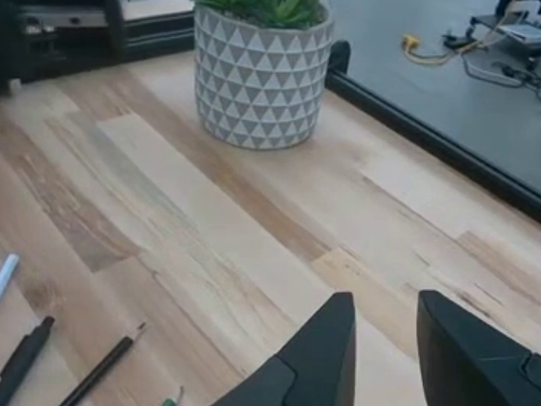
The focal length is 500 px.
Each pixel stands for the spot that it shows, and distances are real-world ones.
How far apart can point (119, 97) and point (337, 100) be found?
9.94 inches

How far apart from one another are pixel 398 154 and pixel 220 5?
0.775 ft

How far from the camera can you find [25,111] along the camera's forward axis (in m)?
0.540

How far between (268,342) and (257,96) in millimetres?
238

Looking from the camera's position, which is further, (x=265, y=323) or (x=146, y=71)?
(x=146, y=71)

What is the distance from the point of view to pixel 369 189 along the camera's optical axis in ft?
1.595

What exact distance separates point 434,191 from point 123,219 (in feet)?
0.964

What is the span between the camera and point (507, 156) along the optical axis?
2.217 meters

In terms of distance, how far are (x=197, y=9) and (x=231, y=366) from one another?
32.2 cm

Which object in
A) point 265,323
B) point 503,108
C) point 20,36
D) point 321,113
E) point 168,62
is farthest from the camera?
point 503,108

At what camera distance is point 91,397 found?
0.307 meters

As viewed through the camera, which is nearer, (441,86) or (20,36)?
(20,36)

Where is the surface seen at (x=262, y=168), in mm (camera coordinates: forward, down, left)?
(499, -34, 7)

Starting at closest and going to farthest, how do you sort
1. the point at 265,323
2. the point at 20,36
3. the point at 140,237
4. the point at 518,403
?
the point at 518,403
the point at 20,36
the point at 265,323
the point at 140,237

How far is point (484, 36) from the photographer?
3312 millimetres

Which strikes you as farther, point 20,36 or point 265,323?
point 265,323

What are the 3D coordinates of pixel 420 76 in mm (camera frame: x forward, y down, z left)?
(2822, -735, -868)

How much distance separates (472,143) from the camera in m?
2.277

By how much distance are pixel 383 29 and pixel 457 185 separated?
3101 millimetres

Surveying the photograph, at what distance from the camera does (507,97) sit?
2709mm

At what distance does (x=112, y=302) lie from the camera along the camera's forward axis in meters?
0.362

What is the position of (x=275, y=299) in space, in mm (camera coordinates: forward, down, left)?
(373, 72, -5)

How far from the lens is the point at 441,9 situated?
378.7cm
